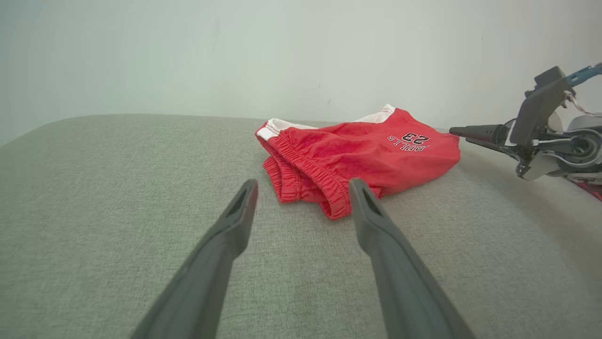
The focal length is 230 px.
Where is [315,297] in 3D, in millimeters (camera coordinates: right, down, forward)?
(11, 92, 156)

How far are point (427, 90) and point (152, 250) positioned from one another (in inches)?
26.36

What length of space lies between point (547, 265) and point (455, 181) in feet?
0.393

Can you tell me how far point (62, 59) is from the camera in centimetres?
44.6

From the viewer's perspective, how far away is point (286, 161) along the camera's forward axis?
0.724ft

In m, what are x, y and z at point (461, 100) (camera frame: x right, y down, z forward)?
(0.450, -0.174, 0.628)

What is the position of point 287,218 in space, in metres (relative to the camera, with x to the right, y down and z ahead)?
(-0.011, 0.050, 0.205)

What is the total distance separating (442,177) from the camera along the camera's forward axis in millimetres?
290

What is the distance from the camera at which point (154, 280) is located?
0.504 ft

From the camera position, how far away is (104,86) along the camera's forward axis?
48.6 centimetres

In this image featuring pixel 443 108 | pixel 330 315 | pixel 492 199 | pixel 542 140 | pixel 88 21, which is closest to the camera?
pixel 330 315

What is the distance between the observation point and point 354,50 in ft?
1.713

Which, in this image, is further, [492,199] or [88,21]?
[88,21]

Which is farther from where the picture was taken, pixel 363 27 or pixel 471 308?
pixel 363 27

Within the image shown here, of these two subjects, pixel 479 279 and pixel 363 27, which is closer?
pixel 479 279

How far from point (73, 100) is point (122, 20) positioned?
219 mm

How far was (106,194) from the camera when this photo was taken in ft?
0.689

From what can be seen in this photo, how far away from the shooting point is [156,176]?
23.6cm

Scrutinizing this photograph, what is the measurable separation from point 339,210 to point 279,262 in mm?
63

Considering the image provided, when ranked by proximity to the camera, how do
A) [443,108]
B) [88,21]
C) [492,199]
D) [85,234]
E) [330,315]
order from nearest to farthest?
[330,315]
[85,234]
[492,199]
[88,21]
[443,108]

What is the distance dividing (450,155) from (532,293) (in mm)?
158

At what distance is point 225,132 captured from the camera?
1.111 ft

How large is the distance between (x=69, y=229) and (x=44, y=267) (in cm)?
3.4
